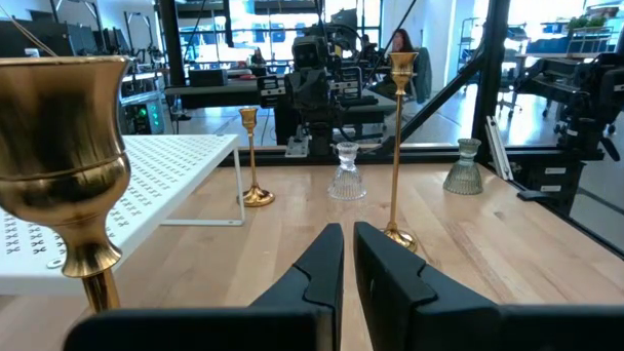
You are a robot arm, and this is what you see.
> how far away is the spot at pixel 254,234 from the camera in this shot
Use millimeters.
Approx. 478 mm
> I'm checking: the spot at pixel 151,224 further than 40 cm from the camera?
No
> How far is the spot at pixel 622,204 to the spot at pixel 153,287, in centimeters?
Approx. 287.0 cm
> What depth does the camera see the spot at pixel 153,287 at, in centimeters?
Approx. 37.2 cm
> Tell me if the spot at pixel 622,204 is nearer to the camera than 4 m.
Yes
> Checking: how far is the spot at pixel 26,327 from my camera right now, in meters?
Approx. 0.319 m
